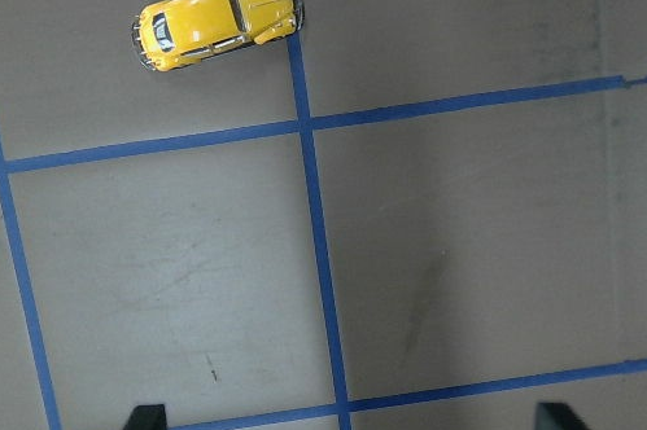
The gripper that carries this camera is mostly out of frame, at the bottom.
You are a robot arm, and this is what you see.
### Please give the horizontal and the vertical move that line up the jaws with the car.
101 mm left / 147 mm up

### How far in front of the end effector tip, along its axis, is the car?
roughly 275 mm

